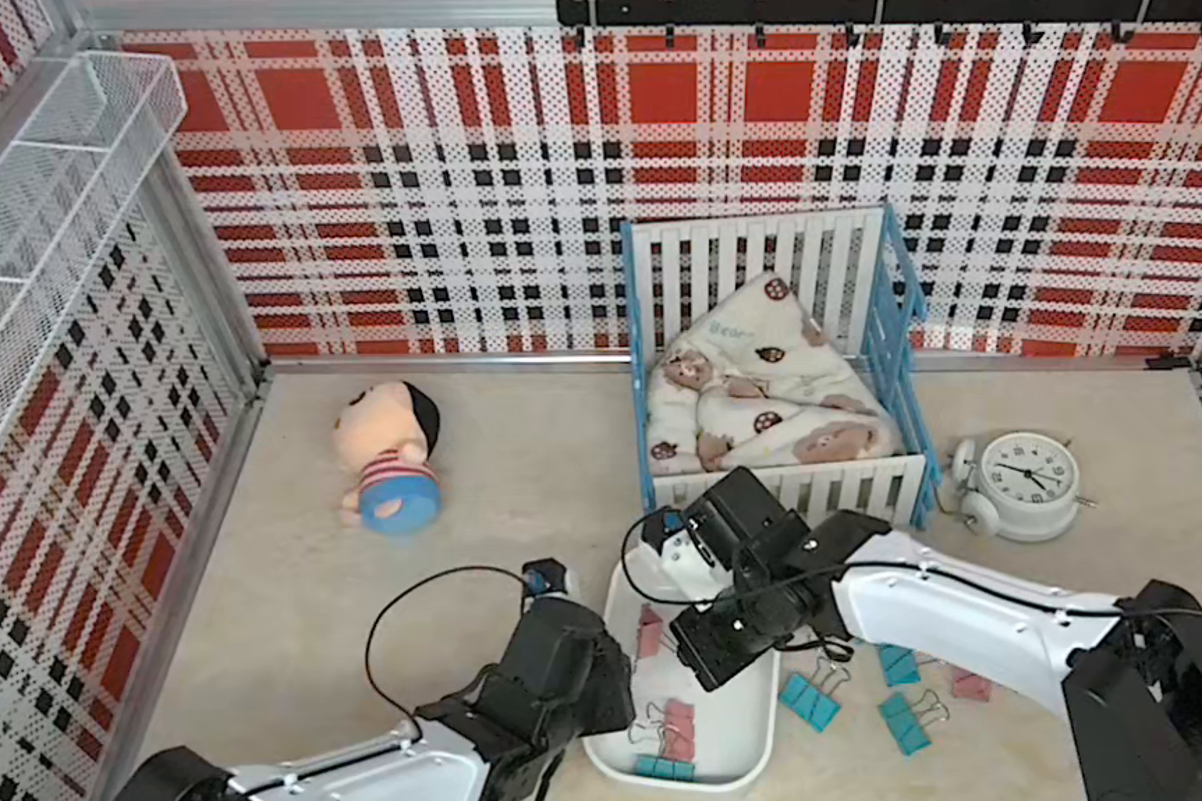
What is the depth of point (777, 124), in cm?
104.6
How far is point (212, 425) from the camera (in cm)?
121.2
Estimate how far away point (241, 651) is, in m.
1.004
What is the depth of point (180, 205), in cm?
107.7
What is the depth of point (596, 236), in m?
1.159
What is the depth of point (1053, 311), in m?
1.239
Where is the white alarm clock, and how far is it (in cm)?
(1014, 484), 106.9 cm
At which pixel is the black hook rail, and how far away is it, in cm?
(1126, 14), 90.3 cm
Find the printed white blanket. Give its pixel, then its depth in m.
(755, 385), 1.185 m
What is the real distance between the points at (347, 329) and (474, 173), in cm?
29.7
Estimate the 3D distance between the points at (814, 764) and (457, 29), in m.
0.756
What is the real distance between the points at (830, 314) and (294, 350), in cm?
66.4
